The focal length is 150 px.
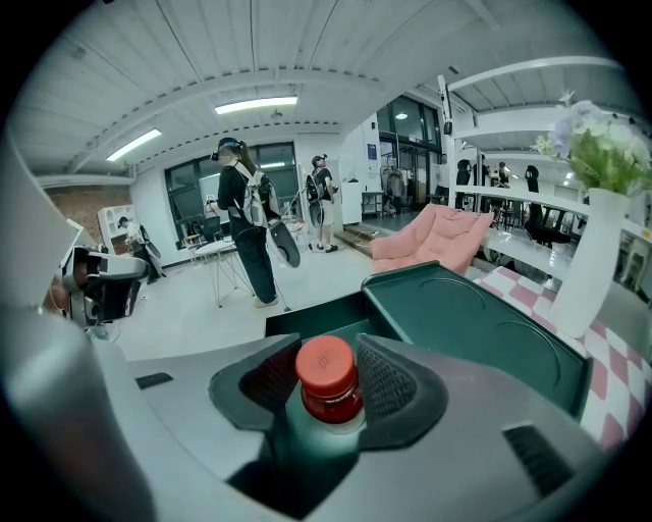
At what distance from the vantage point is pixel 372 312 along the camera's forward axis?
183 millimetres

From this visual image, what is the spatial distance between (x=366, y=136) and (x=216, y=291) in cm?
506.8

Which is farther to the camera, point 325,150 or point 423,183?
point 423,183

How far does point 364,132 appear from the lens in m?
3.539

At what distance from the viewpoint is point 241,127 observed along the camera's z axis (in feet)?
8.438

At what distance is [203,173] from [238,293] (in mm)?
3552

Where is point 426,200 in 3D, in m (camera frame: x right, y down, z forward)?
(3.692, -2.213, 4.988)

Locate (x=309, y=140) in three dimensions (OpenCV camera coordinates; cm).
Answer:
(-47.1, -298.3, 326.8)

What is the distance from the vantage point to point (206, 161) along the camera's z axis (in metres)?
2.939

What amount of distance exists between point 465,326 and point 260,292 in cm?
162.5

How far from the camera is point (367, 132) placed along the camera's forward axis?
3.558 meters

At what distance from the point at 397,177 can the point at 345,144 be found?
183.4cm

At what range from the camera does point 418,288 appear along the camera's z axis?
175 mm

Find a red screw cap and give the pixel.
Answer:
(328, 379)

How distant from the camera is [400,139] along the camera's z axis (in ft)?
13.381

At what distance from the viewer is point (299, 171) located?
11.214ft

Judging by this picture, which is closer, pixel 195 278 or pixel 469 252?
pixel 469 252

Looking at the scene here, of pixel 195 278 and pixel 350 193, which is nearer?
pixel 195 278
